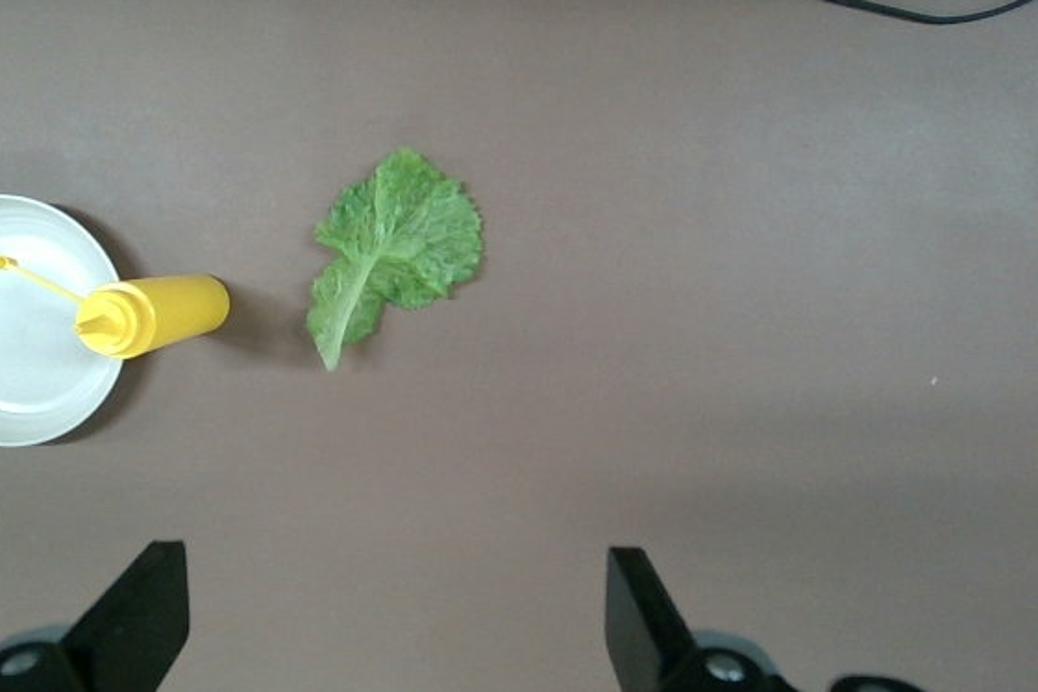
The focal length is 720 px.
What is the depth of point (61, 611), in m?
0.60
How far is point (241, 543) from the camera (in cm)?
58.6
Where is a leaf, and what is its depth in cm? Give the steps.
Position in the image: (402, 230)
Opposite edges: (311, 296), (463, 194)
Size in pixels = sqrt((463 - 311)^2 + (296 - 194)^2) = 183 px
Physical size: about 14.2 cm
Depth = focal length * physical size / size in pixels = 720 * 14.2 / 183 = 55.9 cm
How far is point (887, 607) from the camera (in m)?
0.57
